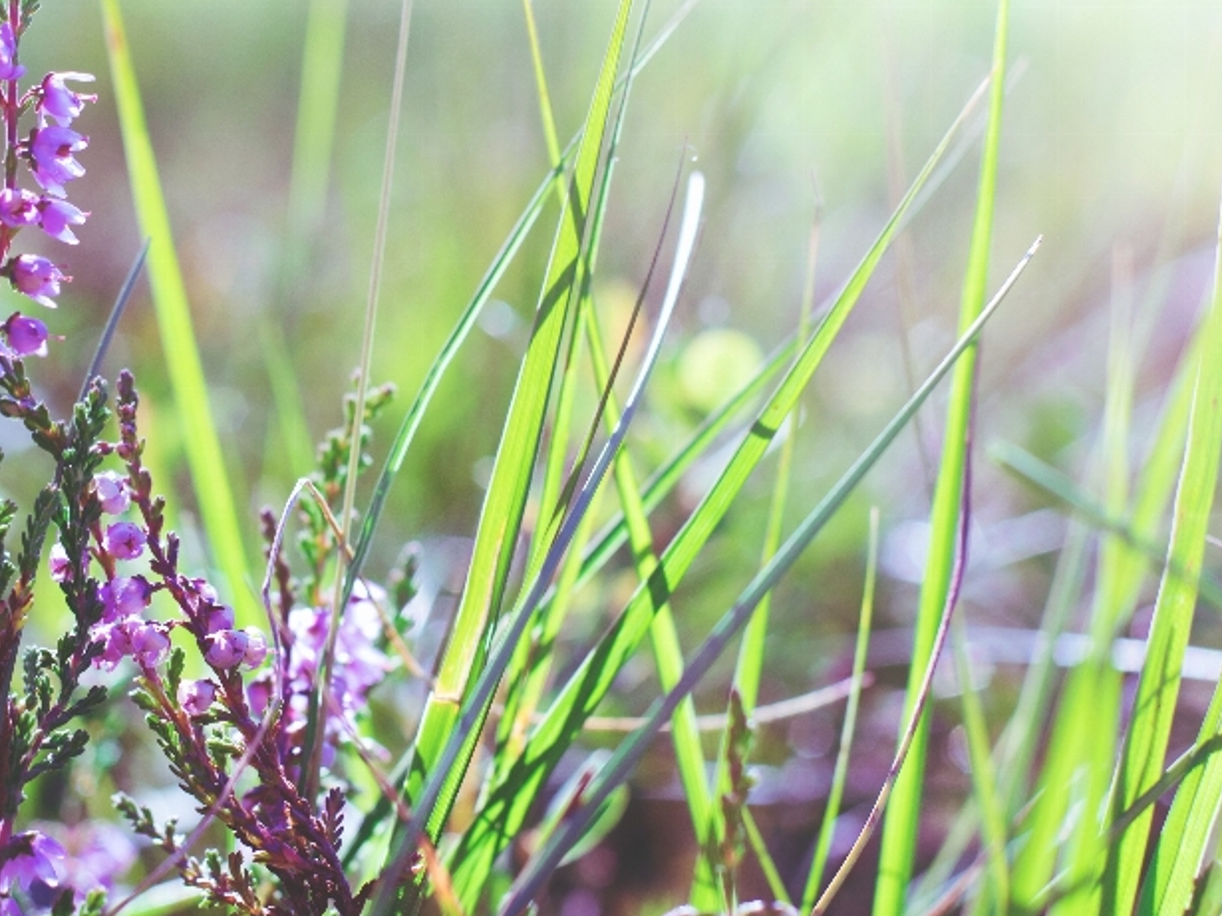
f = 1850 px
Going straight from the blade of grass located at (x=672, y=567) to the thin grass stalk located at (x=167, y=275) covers 54mm.
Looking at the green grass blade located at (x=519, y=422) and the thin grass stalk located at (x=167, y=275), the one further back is the thin grass stalk.
